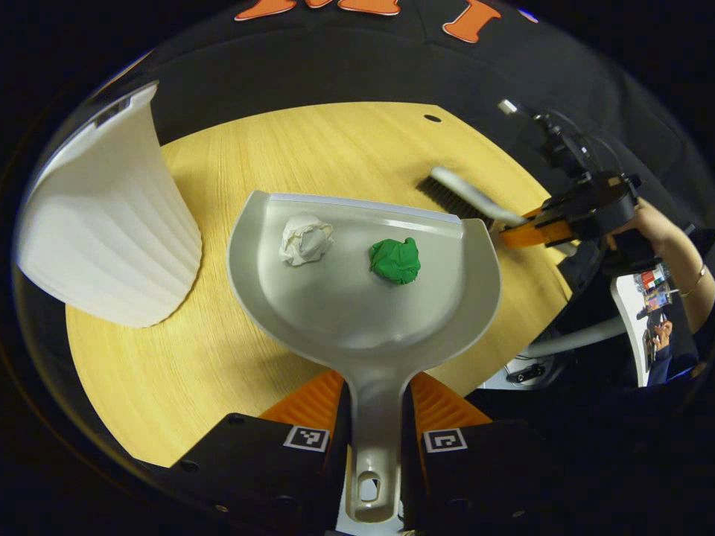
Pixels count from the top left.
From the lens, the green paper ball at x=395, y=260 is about 17.0 centimeters away.
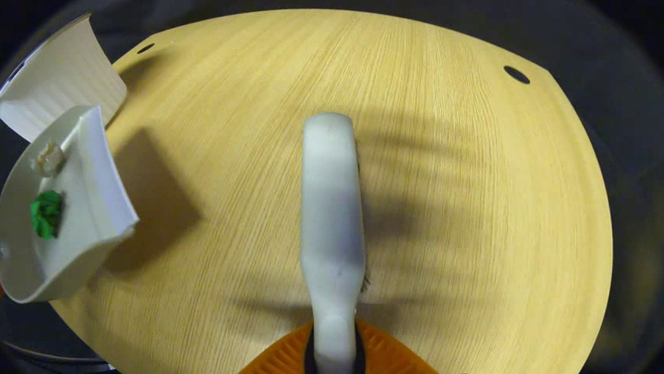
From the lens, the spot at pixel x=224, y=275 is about 16.4 centimeters away.
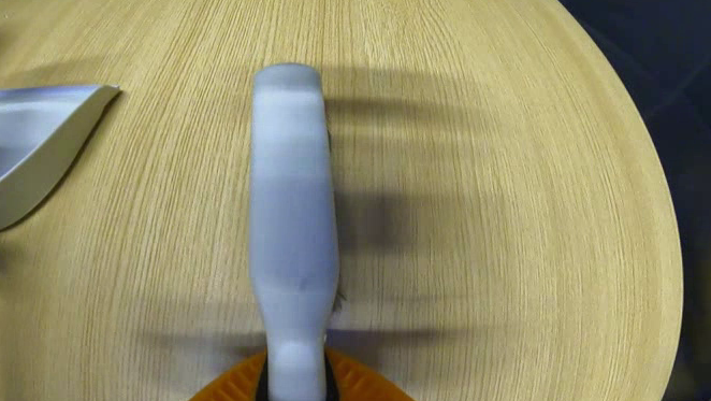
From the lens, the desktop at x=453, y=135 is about 20.9 centimeters away.
